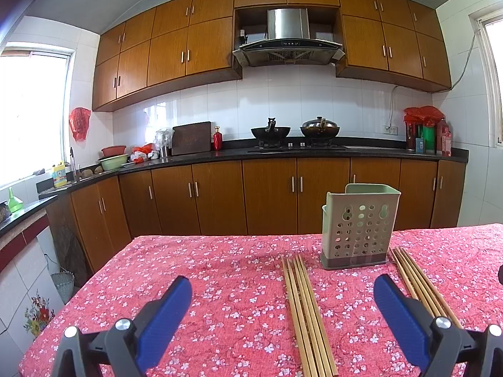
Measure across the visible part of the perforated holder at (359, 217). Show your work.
Real span ≈ 15.6 cm
Opposite edges: (359, 266), (362, 183)
Apparent span = √((362 − 359)² + (266 − 183)²) = 83 px
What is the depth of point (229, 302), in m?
0.307
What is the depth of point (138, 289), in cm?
31.0
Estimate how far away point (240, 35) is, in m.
1.494
